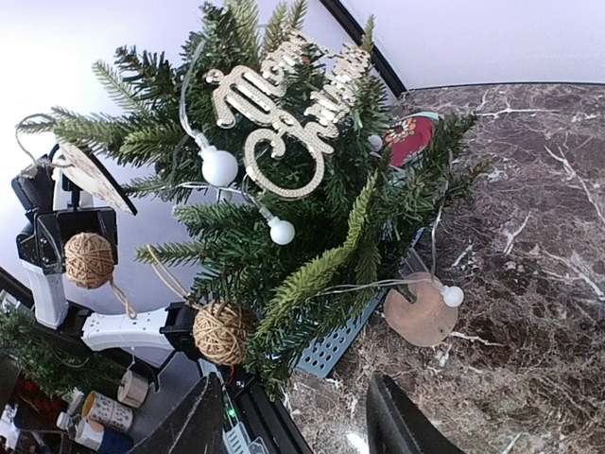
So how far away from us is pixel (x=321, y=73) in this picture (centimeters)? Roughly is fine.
16 cm.

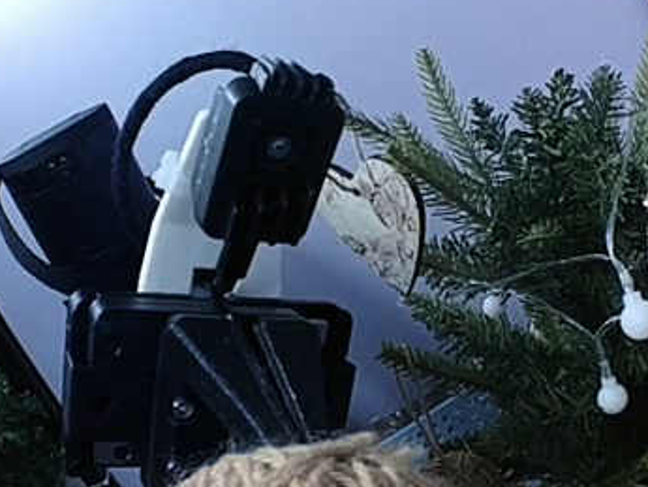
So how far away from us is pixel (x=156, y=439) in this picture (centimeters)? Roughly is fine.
19 cm.

